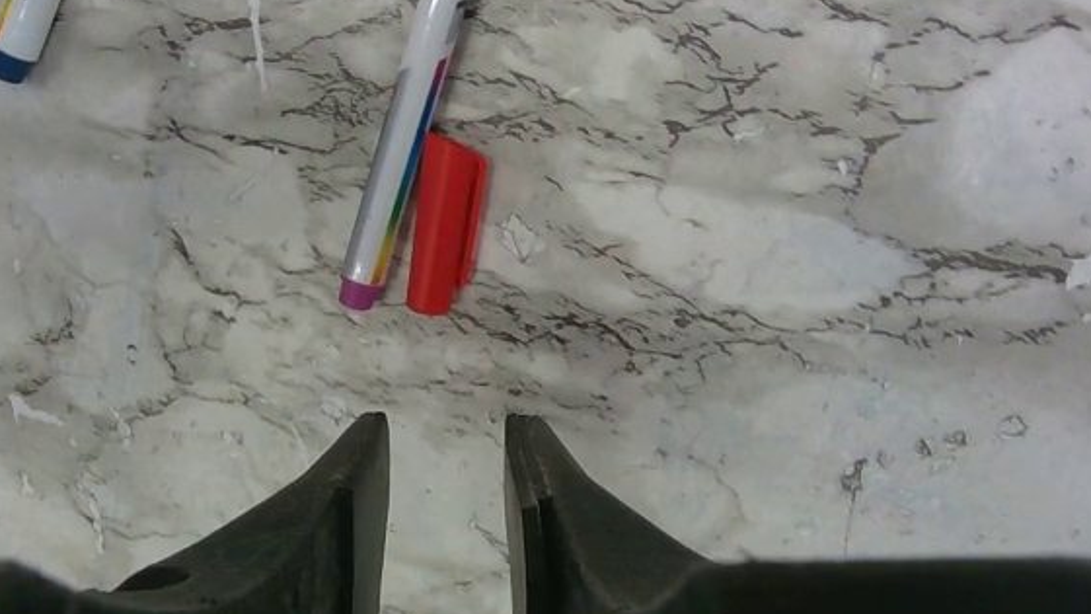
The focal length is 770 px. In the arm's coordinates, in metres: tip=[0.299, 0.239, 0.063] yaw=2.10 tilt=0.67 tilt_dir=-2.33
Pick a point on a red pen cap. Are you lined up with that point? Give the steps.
Red pen cap: pixel (451, 174)
Where the gripper would land if it went straight down: (491, 362)
Error right in the image ≈ -0.008 m
Error up in the image ≈ 0.046 m
Image right, in the arm's axes = (cos(yaw), sin(yaw)) = (cos(2.10), sin(2.10)) = (-0.505, 0.863)
Image up, in the arm's axes = (-sin(yaw), cos(yaw)) = (-0.863, -0.505)
Move = error right · image right + error up · image up = -0.008 · (-0.505, 0.863) + 0.046 · (-0.863, -0.505) = (-0.036, -0.030) m
Goal = tip + move = (0.299, 0.239) + (-0.036, -0.030) = (0.263, 0.209) m
Distance to move = √((-0.036)² + (-0.030)²) = 0.047 m
Lined up (within 0.02 m)? 0.047 ≥ 0.02, so no
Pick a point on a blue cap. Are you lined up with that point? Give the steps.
Blue cap: pixel (4, 67)
Where the gripper would land if it went straight down: (491, 362)
Error right in the image ≈ -0.120 m
Error up in the image ≈ 0.072 m
Image right, in the arm's axes = (cos(yaw), sin(yaw)) = (cos(2.10), sin(2.10)) = (-0.505, 0.863)
Image up, in the arm's axes = (-sin(yaw), cos(yaw)) = (-0.863, -0.505)
Move = error right · image right + error up · image up = -0.120 · (-0.505, 0.863) + 0.072 · (-0.863, -0.505) = (-0.002, -0.140) m
Goal = tip + move = (0.299, 0.239) + (-0.002, -0.140) = (0.297, 0.099) m
Distance to move = √((-0.002)² + (-0.140)²) = 0.140 m
Lined up (within 0.02 m)? 0.140 ≥ 0.02, so no
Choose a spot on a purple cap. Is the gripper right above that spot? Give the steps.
Purple cap: pixel (355, 295)
Where the gripper would land if it went straight down: (491, 362)
Error right in the image ≈ -0.032 m
Error up in the image ≈ 0.017 m
Image right, in the arm's axes = (cos(yaw), sin(yaw)) = (cos(2.10), sin(2.10)) = (-0.505, 0.863)
Image up, in the arm's axes = (-sin(yaw), cos(yaw)) = (-0.863, -0.505)
Move = error right · image right + error up · image up = -0.032 · (-0.505, 0.863) + 0.017 · (-0.863, -0.505) = (0.001, -0.036) m
Goal = tip + move = (0.299, 0.239) + (0.001, -0.036) = (0.300, 0.203) m
Distance to move = √(0.001² + (-0.036)²) = 0.036 m
Lined up (within 0.02 m)? 0.036 ≥ 0.02, so no
